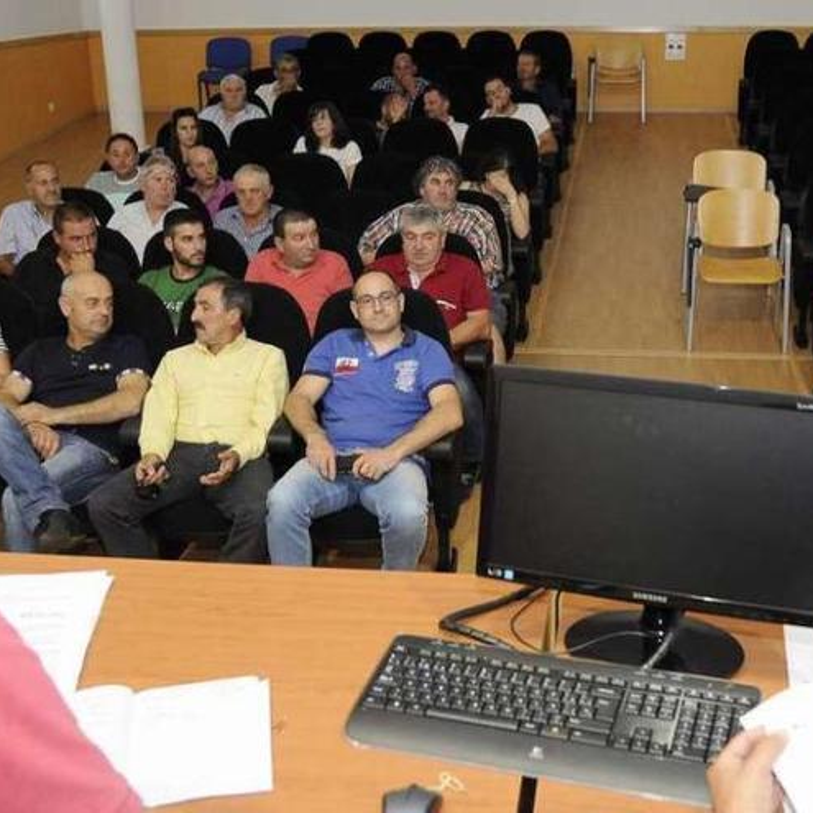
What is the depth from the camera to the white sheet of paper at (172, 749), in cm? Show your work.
Edges: (74, 713), (270, 700)
Real size parallel to the image plane ≈ 28.8 cm
Size in the image = √((270 − 74)² + (713 − 700)²) = 196 px
Focal length ≈ 1230 px
Distance from the camera = focal length × real size / size in the image = 1230 × 28.8 / 196 = 180.7 cm
